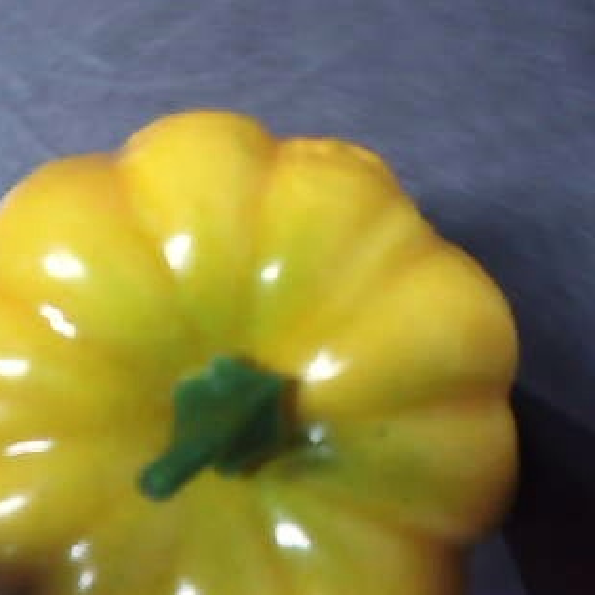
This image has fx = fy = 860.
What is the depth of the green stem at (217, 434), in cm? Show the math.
Actual span ~ 1.0 cm
Edge pixels: (199, 372), (229, 473)
Span in the image = sqrt((229 - 199)**2 + (473 - 372)**2) = 105 px
Distance = focal length * actual span / span in the image = 860 * 1.0 / 105 = 8.2 cm
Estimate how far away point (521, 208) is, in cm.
19.0
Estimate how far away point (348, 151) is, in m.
0.105
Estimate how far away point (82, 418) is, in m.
0.089
